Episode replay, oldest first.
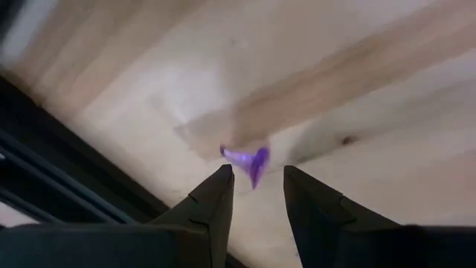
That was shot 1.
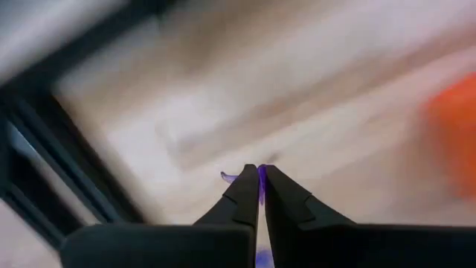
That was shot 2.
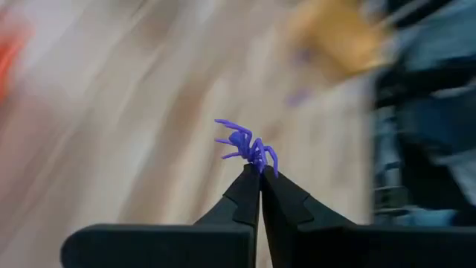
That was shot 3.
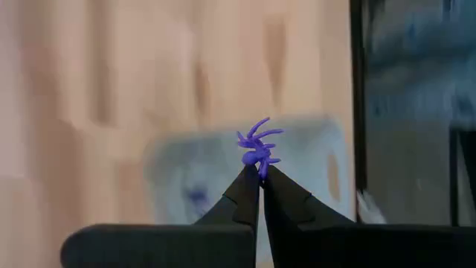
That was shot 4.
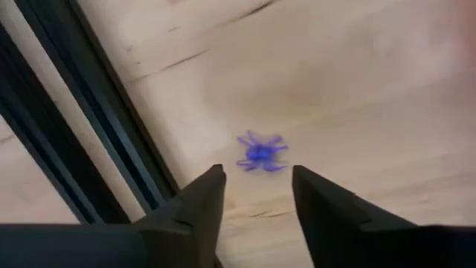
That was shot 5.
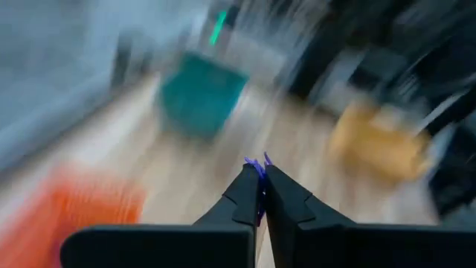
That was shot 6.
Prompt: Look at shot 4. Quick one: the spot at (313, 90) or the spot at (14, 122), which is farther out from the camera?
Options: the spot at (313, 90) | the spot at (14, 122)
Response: the spot at (313, 90)

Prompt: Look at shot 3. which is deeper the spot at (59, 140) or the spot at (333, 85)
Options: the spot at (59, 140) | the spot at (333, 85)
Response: the spot at (333, 85)

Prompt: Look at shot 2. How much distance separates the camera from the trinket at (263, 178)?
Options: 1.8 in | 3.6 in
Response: 3.6 in

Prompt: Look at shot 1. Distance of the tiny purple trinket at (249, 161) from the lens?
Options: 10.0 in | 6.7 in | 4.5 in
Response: 4.5 in

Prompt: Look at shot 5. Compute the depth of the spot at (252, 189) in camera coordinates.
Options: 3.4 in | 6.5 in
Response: 6.5 in

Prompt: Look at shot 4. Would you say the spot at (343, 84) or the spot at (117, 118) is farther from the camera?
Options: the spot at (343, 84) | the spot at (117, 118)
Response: the spot at (343, 84)

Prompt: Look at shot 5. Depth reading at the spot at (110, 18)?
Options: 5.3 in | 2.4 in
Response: 5.3 in

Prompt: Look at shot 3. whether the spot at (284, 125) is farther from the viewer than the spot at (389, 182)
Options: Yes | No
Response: No

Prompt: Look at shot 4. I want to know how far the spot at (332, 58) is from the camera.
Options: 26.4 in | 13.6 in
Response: 13.6 in

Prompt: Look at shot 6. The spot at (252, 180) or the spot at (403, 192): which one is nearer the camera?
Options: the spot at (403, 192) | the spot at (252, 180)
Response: the spot at (252, 180)

